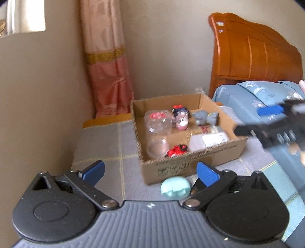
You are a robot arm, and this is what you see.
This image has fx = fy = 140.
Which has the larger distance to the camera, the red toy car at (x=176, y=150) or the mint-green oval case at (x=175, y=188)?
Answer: the red toy car
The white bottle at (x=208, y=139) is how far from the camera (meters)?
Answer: about 0.272 m
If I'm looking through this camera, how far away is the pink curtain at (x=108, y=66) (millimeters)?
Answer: about 672 mm
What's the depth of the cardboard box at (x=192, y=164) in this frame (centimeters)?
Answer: about 26.9 cm
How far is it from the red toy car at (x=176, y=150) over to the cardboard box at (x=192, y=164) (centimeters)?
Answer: about 5.0 cm
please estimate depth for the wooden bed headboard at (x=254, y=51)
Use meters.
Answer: about 0.867 m
